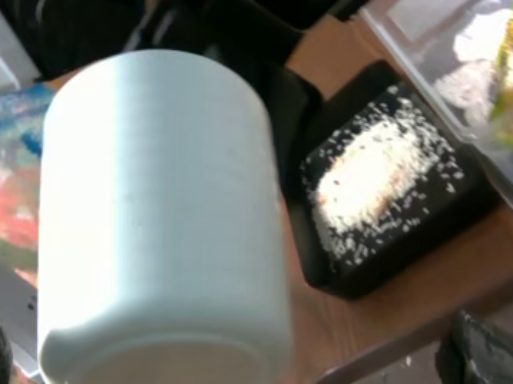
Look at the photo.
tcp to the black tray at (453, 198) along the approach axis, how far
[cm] 26.9 cm
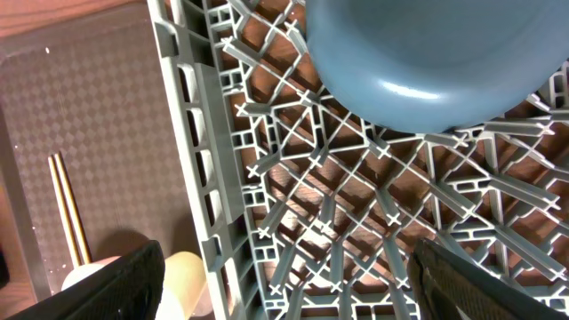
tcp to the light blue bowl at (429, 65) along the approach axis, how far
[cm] 12.6 cm
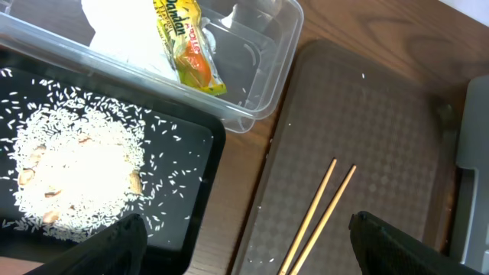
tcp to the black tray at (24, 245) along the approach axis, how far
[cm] 11.2 cm
